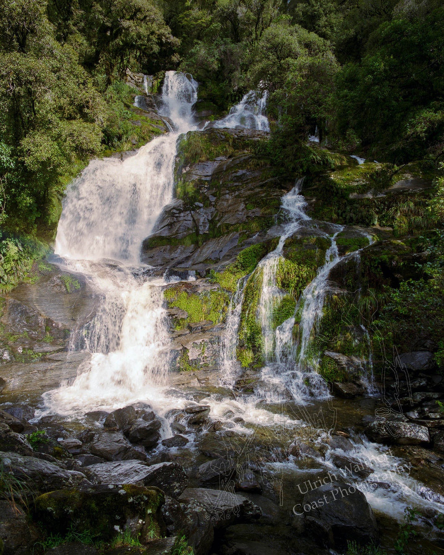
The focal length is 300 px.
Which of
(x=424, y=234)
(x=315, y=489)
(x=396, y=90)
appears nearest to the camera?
(x=315, y=489)

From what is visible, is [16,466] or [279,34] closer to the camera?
[16,466]

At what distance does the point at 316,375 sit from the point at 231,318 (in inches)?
124

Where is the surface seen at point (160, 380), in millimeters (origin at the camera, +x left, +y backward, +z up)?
(1854, -9203, -3126)

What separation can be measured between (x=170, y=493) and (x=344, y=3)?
37.3 meters

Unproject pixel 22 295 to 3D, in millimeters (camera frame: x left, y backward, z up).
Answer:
(6405, -9773, -578)

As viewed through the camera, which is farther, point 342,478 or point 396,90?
point 396,90

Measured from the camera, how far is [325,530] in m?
3.46

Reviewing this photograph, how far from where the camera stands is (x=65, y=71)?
12133 millimetres

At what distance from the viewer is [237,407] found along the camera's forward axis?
24.7 feet

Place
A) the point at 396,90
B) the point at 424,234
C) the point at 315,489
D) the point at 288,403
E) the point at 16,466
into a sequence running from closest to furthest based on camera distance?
the point at 16,466, the point at 315,489, the point at 288,403, the point at 424,234, the point at 396,90

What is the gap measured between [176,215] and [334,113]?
8876 millimetres

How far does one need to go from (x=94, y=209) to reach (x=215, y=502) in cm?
1516

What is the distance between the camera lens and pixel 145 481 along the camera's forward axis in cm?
367

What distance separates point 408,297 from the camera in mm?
6184

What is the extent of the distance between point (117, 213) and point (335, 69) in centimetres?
1328

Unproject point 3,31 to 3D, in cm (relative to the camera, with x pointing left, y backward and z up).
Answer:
(753, -1048, 847)

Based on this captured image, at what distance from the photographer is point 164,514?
308 centimetres

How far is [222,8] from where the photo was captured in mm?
25125

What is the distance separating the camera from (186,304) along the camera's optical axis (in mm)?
10250

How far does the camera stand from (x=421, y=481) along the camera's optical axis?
4.55 meters

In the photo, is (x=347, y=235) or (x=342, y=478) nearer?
(x=342, y=478)

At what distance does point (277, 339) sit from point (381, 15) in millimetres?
27247
